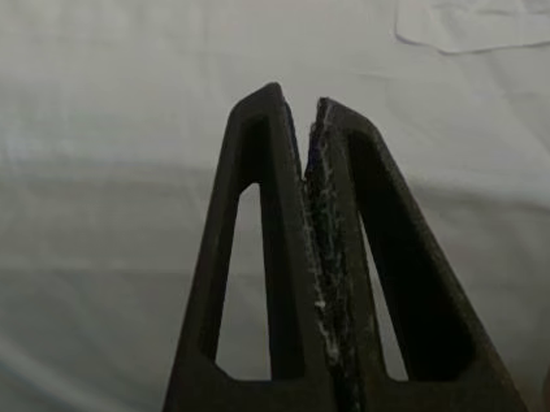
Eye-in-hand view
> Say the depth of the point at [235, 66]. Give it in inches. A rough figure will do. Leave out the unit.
16
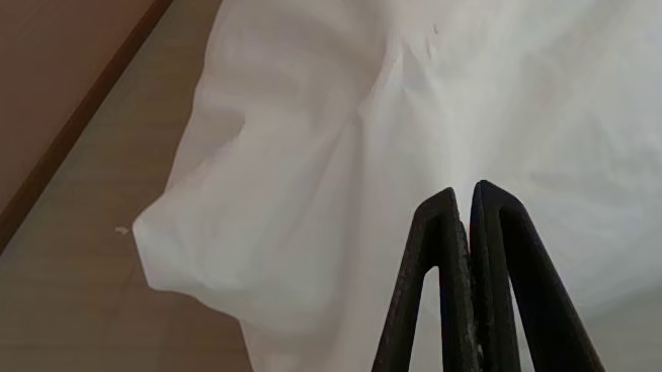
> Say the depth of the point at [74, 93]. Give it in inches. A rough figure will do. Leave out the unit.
59
